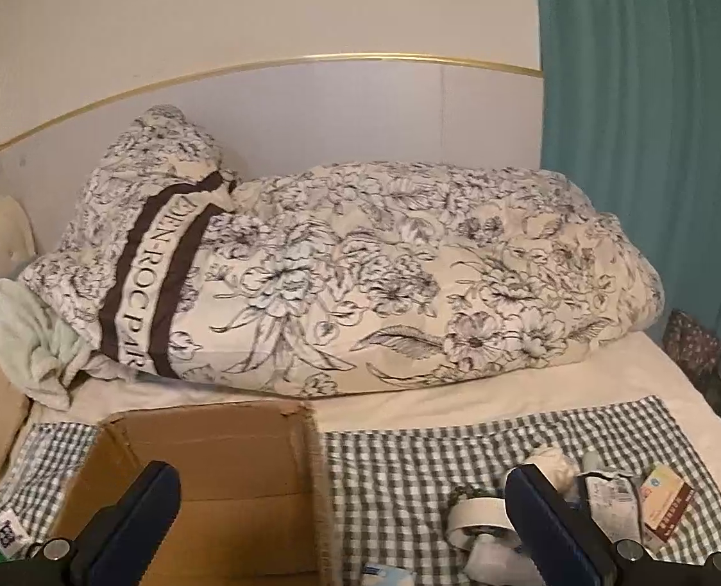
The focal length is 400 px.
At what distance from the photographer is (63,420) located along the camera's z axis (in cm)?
52.3

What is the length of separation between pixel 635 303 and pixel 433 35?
0.926 metres

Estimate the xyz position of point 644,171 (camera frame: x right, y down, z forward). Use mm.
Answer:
(1090, -515, 1188)

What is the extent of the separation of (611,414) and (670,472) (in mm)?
144

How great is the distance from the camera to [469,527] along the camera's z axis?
35.3 centimetres

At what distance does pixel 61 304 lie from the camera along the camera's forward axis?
1.705ft

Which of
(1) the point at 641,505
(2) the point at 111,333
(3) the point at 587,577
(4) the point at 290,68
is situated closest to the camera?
(3) the point at 587,577

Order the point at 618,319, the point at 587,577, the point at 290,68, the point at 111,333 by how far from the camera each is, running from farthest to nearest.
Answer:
the point at 290,68, the point at 618,319, the point at 111,333, the point at 587,577

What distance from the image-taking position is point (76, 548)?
5.3 cm

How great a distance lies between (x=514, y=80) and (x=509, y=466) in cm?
112.4

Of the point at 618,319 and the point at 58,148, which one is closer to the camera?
the point at 618,319

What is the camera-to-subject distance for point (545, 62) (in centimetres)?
102.7

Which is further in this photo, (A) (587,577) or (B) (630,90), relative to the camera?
(B) (630,90)

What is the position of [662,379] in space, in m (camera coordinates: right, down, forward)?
(0.560, 0.131, 0.559)

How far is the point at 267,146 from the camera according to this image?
1.158m

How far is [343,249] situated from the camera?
61.5 centimetres

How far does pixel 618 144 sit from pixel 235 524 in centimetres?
157.3

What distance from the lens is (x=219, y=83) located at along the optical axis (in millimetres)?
1066

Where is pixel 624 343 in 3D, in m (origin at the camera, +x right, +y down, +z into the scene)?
(0.535, 0.079, 0.667)

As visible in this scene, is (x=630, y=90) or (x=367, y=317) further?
(x=630, y=90)

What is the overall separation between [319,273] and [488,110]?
2.909ft

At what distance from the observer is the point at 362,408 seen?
55.8cm

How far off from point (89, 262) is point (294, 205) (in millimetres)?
399
